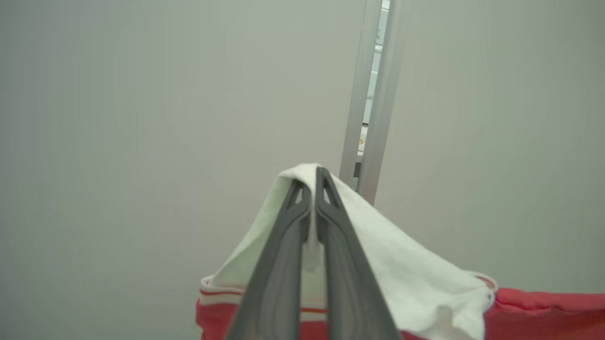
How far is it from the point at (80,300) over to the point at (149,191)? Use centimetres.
approx. 26 cm
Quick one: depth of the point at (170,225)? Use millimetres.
approx. 412 mm
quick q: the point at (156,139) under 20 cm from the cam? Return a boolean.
false
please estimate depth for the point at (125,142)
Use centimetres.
approx. 38 cm
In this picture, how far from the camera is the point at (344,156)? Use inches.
approx. 17 in
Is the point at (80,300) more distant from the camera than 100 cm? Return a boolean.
false
